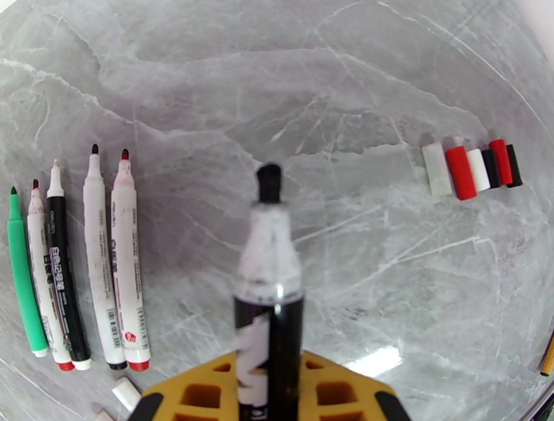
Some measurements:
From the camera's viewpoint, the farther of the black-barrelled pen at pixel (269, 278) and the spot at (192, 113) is the spot at (192, 113).
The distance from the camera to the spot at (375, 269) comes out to 17.2 cm.
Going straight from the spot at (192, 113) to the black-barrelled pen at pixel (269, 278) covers 14.5 cm.
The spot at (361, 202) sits 17.4 cm from the camera.
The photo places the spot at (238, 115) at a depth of 16.9 cm.
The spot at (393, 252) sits 17.4 cm from the camera.
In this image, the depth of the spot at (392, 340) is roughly 17.1 cm.
